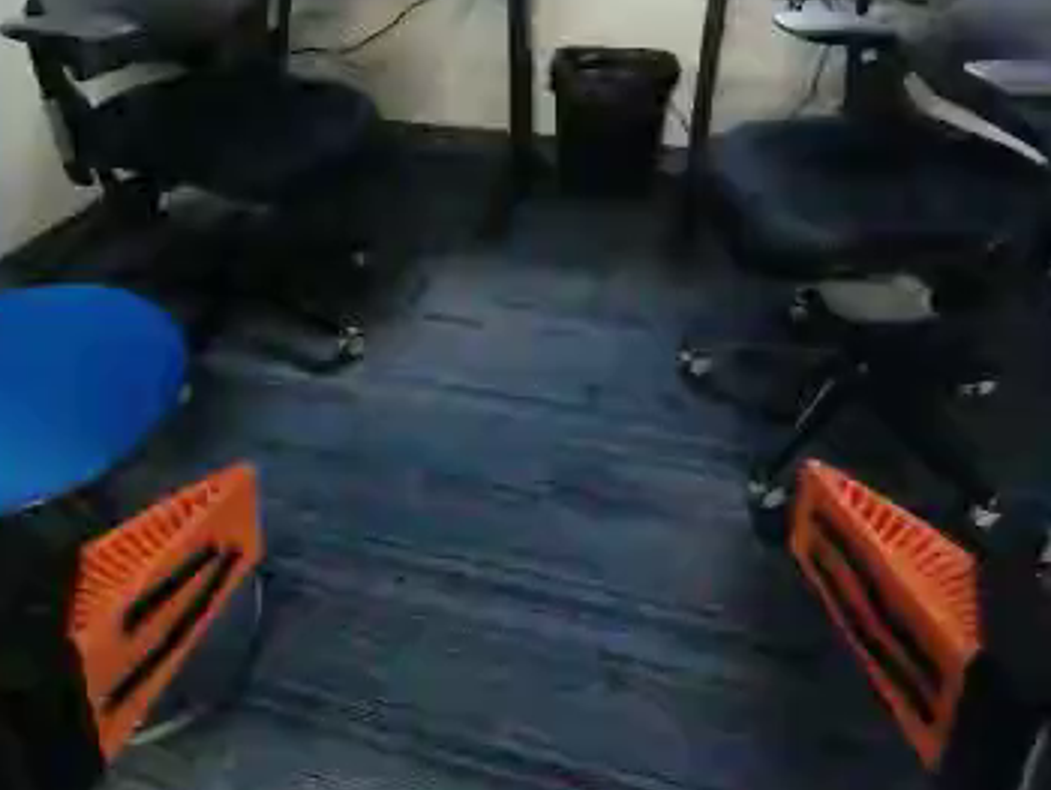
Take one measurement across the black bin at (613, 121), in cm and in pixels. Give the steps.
True size ≈ 30.5 cm
Edges: (557, 119), (662, 123)
Size in the image = √((662 - 557)² + (123 - 119)²) = 105 px
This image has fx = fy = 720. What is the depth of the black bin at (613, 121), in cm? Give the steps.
Distance = focal length · true size / size in the image = 720 · 30.5 / 105 = 209.1 cm
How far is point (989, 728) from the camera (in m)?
0.109
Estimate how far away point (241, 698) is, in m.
1.003
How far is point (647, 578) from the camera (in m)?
1.154
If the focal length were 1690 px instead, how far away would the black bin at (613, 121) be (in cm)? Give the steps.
Distance = focal length · true size / size in the image = 1690 · 30.5 / 105 = 490.9 cm
